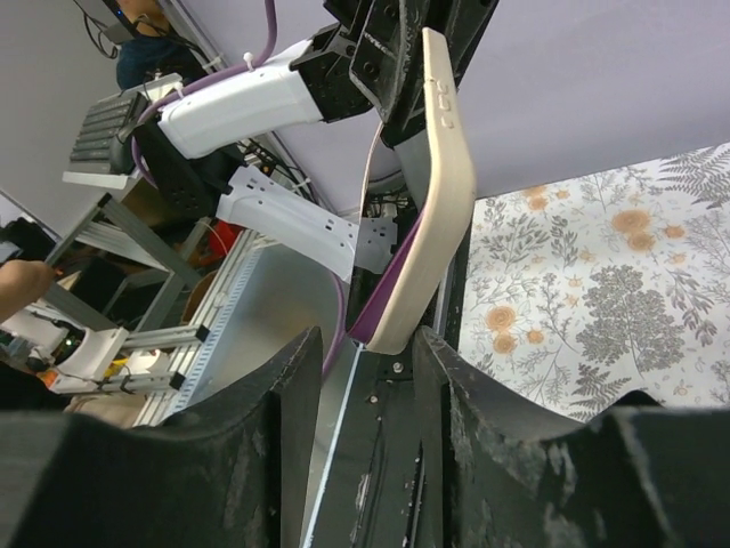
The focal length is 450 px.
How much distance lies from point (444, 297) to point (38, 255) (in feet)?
6.687

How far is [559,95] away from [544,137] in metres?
0.075

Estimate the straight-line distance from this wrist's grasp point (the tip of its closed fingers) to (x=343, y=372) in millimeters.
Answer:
533

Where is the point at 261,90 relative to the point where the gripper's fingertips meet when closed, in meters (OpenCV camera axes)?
(-0.093, -0.185, 0.243)

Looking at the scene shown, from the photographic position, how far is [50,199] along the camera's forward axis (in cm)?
195.2

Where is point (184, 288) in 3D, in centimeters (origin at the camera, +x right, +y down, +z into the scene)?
(-105.0, 5.3, 252.3)

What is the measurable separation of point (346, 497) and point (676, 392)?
379 millimetres

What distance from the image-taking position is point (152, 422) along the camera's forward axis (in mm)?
808

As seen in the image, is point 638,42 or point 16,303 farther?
point 16,303

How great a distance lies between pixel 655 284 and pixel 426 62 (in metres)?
0.489

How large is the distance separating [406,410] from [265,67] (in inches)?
16.64

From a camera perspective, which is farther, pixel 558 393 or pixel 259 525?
pixel 558 393

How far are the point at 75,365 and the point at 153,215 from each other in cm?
215.7

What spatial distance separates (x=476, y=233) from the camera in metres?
0.728

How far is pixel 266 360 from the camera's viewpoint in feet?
2.529

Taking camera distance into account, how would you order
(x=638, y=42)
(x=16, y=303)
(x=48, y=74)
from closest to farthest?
(x=638, y=42), (x=16, y=303), (x=48, y=74)

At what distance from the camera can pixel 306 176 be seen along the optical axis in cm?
90.5

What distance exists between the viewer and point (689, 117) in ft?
2.138

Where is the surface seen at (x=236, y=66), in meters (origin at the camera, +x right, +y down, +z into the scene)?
(-0.123, -0.195, 0.409)

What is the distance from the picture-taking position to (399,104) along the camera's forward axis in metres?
0.209

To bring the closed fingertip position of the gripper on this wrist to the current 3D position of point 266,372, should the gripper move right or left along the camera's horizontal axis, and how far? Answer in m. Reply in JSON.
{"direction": "left", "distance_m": 0.021}

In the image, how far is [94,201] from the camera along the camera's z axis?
2.105 m

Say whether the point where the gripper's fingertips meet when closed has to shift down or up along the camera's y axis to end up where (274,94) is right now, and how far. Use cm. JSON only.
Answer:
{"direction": "up", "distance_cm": 18.2}

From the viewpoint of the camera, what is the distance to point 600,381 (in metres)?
0.484

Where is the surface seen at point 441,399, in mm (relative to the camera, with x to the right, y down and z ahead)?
(14, 23, 86)

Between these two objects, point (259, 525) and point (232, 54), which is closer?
point (259, 525)

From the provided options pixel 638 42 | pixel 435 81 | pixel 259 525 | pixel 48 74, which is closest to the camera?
pixel 259 525
